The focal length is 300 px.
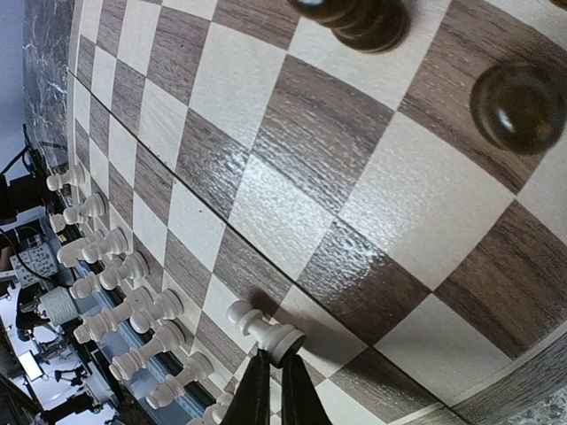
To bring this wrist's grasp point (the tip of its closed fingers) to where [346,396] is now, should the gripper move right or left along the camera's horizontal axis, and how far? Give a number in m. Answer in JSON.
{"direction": "right", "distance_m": 0.026}

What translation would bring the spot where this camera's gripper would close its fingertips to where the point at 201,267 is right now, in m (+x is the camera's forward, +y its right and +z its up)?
(0.030, -0.031, 0.029)

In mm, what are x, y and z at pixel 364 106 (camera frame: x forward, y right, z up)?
(61, 19, 23)

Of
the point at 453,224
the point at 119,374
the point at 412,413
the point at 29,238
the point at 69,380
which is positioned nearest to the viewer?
the point at 453,224

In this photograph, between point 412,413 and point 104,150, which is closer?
point 412,413

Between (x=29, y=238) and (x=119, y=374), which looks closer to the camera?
(x=119, y=374)

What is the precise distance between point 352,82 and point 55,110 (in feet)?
1.22

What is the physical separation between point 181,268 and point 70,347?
11.615ft

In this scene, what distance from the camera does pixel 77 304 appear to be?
640 mm

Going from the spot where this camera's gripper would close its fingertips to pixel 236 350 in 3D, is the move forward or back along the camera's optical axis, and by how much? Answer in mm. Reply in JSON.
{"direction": "forward", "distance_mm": 38}

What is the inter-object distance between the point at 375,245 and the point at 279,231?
29 millimetres

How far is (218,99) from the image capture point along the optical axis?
8.6 cm

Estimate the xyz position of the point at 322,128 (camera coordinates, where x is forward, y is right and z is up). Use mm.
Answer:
(69, 11, 20)

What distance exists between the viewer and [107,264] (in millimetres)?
198

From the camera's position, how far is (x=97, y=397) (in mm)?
794

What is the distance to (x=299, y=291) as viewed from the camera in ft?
0.30

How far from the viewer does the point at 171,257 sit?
13.7 centimetres

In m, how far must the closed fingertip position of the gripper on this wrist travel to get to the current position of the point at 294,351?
0.01

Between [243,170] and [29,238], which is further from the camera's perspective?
[29,238]

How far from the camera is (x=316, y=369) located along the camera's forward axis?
0.10m

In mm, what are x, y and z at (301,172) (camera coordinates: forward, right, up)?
(77, 7, 10)

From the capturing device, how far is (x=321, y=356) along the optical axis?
3.80 inches

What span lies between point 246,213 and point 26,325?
4143 millimetres

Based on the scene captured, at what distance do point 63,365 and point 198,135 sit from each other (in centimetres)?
406.2

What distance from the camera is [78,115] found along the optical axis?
0.17m

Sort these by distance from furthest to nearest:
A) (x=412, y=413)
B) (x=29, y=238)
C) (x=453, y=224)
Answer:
(x=29, y=238) → (x=412, y=413) → (x=453, y=224)

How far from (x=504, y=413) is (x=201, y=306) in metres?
0.13
